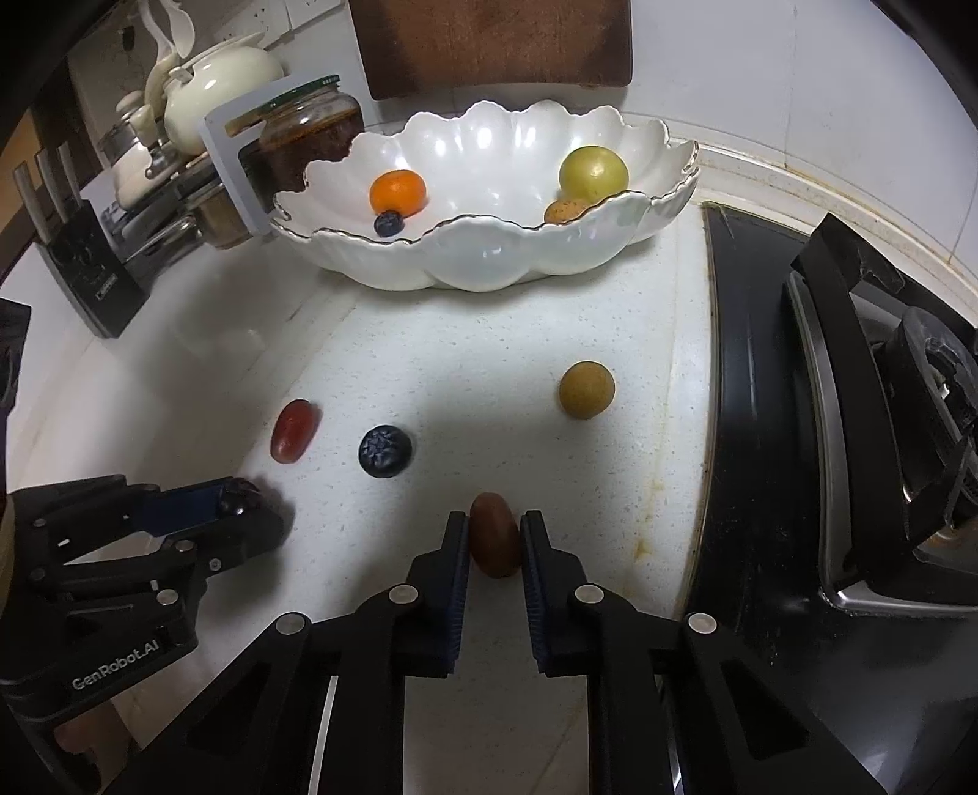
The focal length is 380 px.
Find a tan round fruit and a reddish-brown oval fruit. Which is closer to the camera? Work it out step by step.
Tan round fruit: at (585, 384), depth ~ 14.0 cm
Reddish-brown oval fruit: at (494, 534), depth ~ 11.8 cm
Compare the depths: 11.8 < 14.0
Answer: reddish-brown oval fruit
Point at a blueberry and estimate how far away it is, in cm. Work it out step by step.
Location: (385, 448)
Edge pixels: (385, 425), (385, 477)
Size in the image = 477 - 425 = 52 px
Physical size ~ 2.1 cm
Depth = focal length * physical size / size in the image = 380 * 2.1 / 52 = 15.3 cm
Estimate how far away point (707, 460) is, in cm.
13.4
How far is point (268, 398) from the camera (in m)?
0.186
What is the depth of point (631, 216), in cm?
13.3
